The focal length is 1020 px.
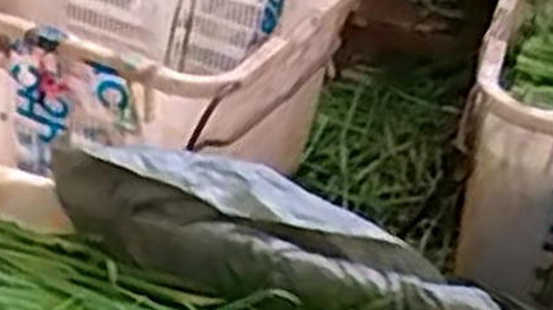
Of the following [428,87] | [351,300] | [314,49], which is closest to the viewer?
[351,300]

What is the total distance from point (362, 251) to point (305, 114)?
81.6 centimetres

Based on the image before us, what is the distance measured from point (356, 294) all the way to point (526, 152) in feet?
1.75

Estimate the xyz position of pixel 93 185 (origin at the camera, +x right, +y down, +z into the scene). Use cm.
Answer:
(-16.1, 2.7, 88.9)

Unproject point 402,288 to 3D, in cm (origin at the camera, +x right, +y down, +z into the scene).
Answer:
(10.1, 10.8, 84.2)

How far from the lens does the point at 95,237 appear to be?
88.5 centimetres

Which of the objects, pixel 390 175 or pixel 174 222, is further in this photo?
pixel 390 175

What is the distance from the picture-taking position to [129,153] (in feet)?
2.83

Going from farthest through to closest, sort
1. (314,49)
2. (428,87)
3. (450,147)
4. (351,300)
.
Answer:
(428,87) → (450,147) → (314,49) → (351,300)

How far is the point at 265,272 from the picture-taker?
0.85 m

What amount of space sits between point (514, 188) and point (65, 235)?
25.93 inches

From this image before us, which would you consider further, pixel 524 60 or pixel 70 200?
pixel 524 60

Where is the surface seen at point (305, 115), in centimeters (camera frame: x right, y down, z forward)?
(4.8, -6.5, 168.6)

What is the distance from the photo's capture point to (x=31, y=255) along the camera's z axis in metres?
0.85

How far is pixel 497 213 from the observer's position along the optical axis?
1381 mm

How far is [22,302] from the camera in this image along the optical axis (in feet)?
2.51

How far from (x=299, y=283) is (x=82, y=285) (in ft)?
0.58

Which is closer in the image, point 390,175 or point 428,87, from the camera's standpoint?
point 390,175

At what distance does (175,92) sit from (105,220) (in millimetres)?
372

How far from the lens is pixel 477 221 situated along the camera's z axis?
4.670 ft

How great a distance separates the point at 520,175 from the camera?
1.31 meters

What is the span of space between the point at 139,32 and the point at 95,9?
0.10m

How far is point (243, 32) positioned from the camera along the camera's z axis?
1774 millimetres
